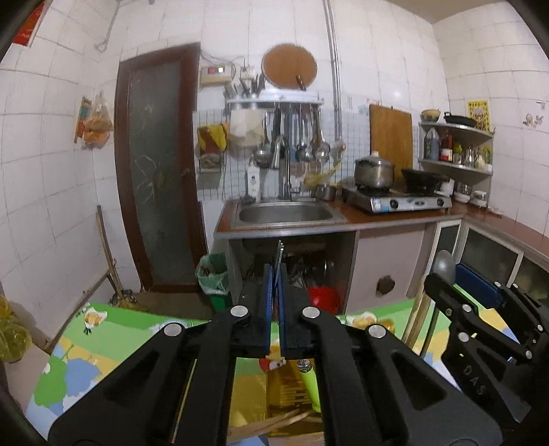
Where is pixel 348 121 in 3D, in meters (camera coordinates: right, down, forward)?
(0.510, -0.670, 1.297)

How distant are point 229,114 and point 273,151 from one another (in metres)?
0.372

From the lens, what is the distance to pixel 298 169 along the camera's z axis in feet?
4.319

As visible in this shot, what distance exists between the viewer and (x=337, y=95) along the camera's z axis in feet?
4.046

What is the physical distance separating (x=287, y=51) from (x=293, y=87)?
286 mm

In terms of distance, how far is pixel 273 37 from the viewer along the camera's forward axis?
3.467ft

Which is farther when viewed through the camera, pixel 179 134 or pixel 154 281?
pixel 154 281

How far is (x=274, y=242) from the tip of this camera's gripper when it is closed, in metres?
0.808

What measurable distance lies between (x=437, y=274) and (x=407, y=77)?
1.950 metres

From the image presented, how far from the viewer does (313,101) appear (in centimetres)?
115.0

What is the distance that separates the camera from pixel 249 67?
110.1 cm

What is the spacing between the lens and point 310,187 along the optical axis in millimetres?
1349

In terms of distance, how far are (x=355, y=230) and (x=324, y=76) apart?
3.492 feet

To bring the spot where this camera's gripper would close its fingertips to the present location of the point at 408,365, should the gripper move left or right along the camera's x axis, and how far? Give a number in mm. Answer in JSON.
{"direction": "right", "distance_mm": 48}

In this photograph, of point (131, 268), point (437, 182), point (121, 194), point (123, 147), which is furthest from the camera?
point (131, 268)

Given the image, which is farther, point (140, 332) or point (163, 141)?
point (163, 141)

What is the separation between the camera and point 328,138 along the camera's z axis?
130.5 cm

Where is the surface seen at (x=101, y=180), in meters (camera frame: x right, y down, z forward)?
(-1.306, -0.283, 1.186)

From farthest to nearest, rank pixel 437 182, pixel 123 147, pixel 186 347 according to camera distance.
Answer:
1. pixel 123 147
2. pixel 437 182
3. pixel 186 347

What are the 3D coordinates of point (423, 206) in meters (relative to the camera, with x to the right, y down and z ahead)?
(0.856, -0.070, 1.002)

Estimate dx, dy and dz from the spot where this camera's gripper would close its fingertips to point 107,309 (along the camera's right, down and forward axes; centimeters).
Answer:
(-40.0, 18.4, 22.2)

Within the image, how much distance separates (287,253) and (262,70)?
44.57 inches

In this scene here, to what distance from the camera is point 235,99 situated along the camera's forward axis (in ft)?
3.561

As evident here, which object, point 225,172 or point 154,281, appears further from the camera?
point 154,281

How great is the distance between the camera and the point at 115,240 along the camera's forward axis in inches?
52.59

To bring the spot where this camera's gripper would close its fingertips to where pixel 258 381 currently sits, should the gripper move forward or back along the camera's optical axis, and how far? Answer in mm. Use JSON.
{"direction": "forward", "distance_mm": 124}

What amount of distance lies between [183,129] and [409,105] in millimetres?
1754
